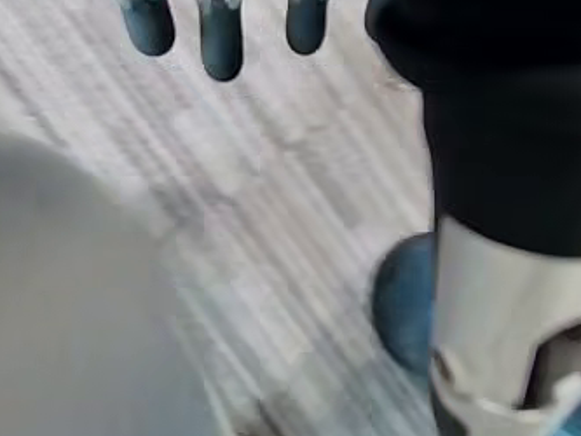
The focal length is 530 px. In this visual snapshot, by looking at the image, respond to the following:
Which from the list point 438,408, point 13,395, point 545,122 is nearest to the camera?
point 545,122

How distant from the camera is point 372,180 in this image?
639 millimetres

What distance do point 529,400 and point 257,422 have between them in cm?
53.2

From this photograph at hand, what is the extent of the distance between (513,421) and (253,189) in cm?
51.3

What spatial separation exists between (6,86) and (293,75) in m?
0.306

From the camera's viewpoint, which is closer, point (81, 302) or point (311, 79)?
point (81, 302)

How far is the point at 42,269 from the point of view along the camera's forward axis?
0.166 meters

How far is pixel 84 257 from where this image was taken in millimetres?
184

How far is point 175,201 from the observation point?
0.550 m

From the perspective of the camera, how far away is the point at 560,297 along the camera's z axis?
0.064 meters

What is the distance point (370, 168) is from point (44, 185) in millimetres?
493

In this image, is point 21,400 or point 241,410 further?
point 241,410

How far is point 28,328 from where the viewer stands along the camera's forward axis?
0.153m

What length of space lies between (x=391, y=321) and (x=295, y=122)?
25.1 cm

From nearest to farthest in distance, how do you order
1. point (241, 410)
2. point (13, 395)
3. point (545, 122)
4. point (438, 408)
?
1. point (545, 122)
2. point (438, 408)
3. point (13, 395)
4. point (241, 410)

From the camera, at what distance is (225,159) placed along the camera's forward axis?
0.573 meters

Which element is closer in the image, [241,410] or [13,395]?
[13,395]

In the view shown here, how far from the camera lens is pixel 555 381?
0.073 m

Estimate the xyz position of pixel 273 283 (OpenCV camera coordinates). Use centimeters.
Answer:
(-1.9, 6.9, 58.4)

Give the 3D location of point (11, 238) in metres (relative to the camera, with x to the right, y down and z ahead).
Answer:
(-0.086, 0.006, 0.161)

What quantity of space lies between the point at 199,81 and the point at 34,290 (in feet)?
1.453

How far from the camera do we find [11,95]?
0.497 metres

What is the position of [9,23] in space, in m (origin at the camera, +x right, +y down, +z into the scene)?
(-0.280, -0.194, 0.499)
